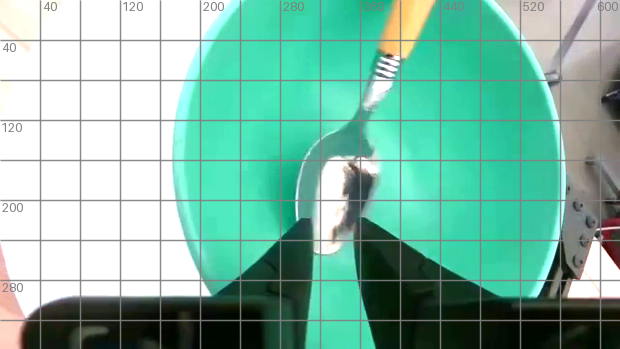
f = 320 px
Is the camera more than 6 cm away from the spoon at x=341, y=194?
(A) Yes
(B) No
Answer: (A)
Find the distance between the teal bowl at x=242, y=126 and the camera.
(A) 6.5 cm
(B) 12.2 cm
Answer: (B)
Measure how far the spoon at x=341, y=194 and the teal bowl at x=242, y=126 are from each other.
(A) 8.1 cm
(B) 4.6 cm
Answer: (B)
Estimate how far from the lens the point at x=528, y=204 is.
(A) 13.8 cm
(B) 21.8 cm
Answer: (A)
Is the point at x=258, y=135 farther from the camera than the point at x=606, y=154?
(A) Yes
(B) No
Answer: (B)
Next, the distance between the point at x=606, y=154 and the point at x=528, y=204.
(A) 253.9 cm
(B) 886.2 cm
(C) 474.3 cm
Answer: (A)
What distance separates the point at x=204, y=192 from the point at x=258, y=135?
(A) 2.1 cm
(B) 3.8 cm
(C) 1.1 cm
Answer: (B)
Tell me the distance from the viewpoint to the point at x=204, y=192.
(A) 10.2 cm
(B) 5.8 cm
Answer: (A)
